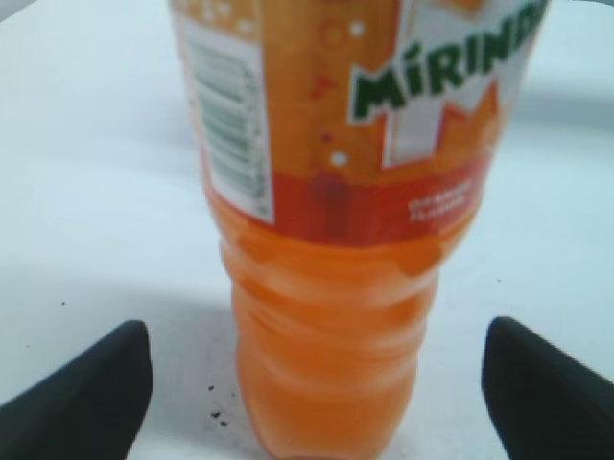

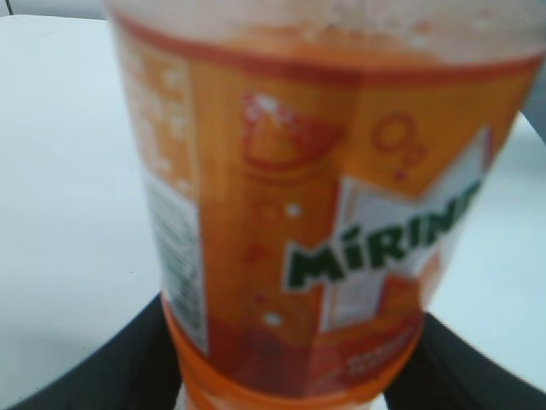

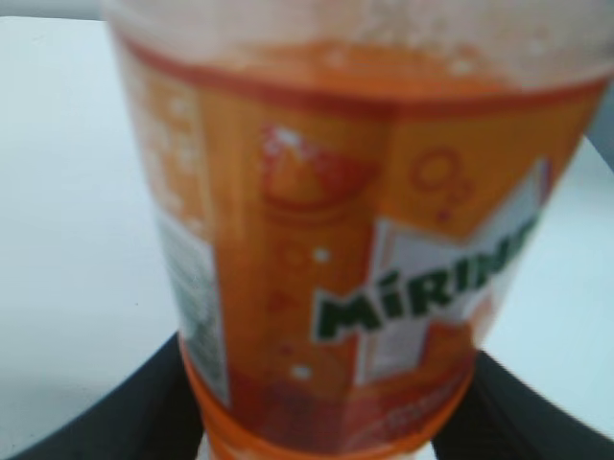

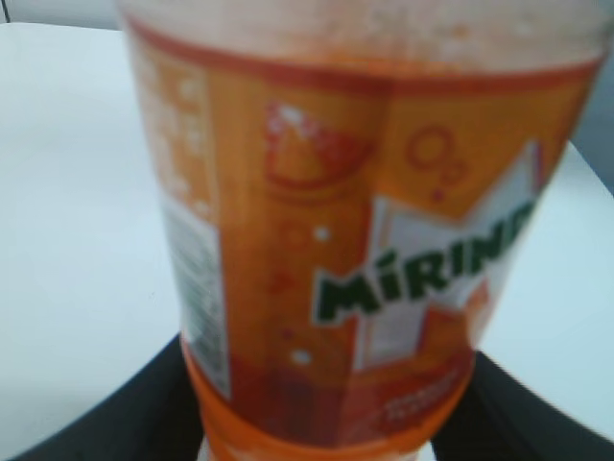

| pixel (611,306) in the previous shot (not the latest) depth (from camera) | 22.9 centimeters |
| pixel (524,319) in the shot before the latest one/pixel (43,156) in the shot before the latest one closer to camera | Pixel (524,319) in the shot before the latest one |
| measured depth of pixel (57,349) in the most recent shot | 19.8 centimeters |
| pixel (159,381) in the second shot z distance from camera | 9.1 centimeters |
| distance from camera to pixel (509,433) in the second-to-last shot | 7.3 centimeters |
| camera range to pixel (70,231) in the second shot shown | 23.5 centimeters |
